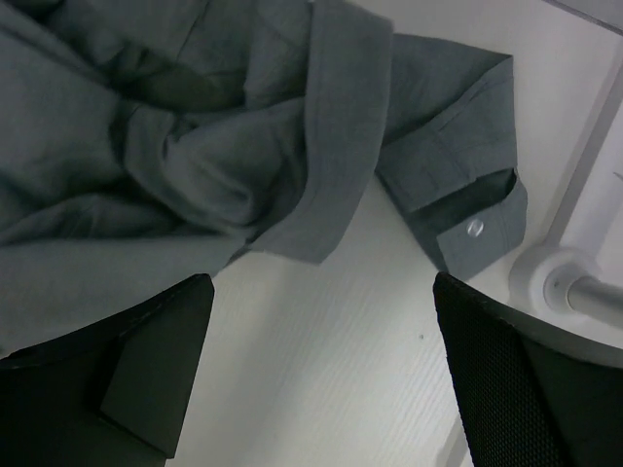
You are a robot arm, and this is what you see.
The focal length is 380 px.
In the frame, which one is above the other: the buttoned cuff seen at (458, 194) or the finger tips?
The buttoned cuff seen at (458, 194).
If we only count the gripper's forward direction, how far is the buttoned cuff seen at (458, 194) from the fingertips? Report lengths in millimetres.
~104 mm.
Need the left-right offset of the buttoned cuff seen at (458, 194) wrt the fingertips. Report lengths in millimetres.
Right by 93 mm.
